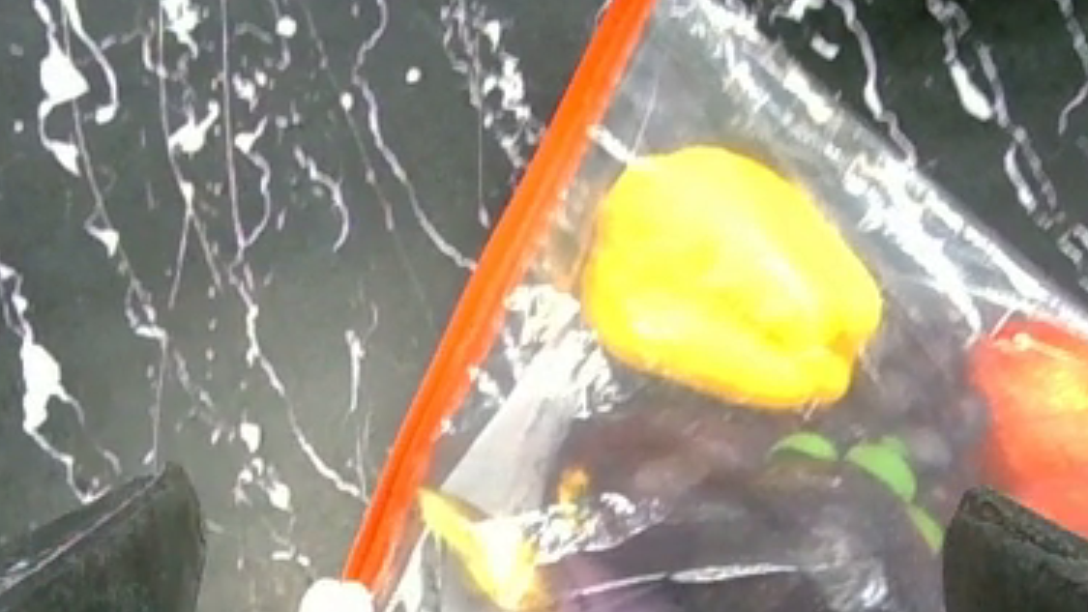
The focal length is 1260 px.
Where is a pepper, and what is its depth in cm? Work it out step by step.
Pixel: (726, 285)
Endpoints: (592, 228), (877, 327)
Span in the image = sqrt((877 - 592)^2 + (327 - 228)^2) = 302 px
Actual span: about 9.1 cm
Depth = focal length * actual span / span in the image = 1260 * 9.1 / 302 = 38.0 cm
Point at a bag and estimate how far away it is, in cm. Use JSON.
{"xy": [752, 358], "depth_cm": 36.9}
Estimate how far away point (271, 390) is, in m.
0.415
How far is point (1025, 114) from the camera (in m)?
0.516
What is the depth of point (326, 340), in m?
0.424
